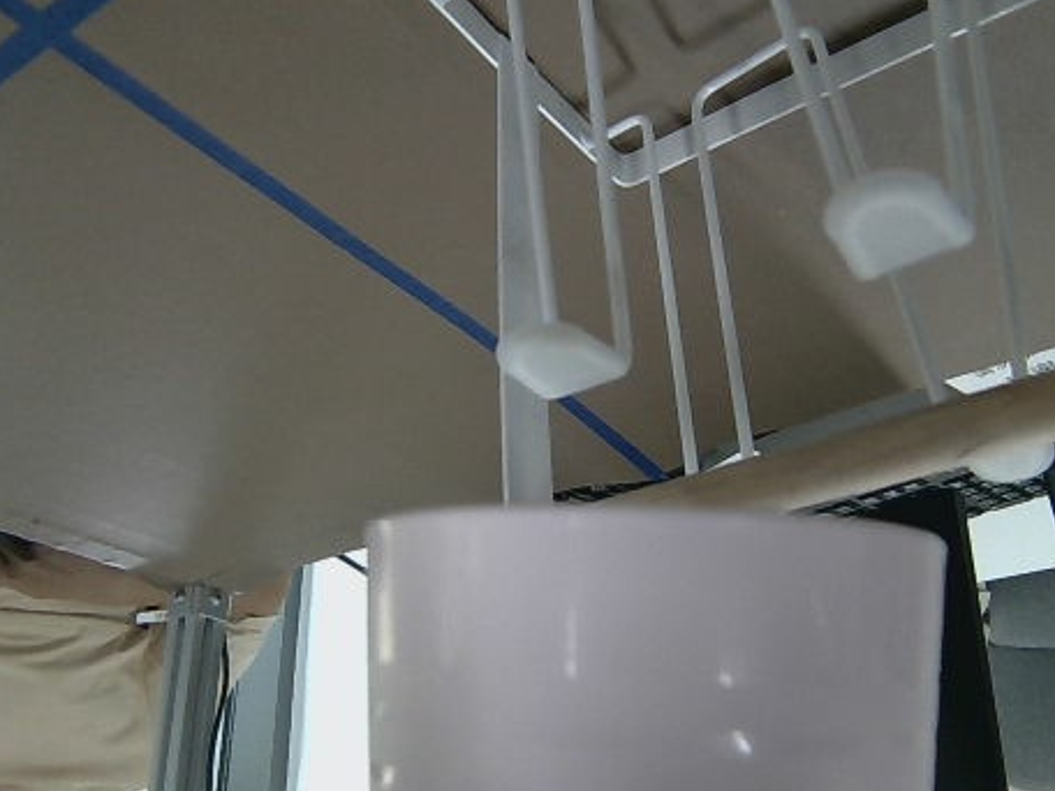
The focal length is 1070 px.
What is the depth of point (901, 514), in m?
0.613
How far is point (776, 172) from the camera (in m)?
0.400
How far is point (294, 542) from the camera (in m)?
0.730
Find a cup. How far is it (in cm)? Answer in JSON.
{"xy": [653, 720], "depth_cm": 10.6}
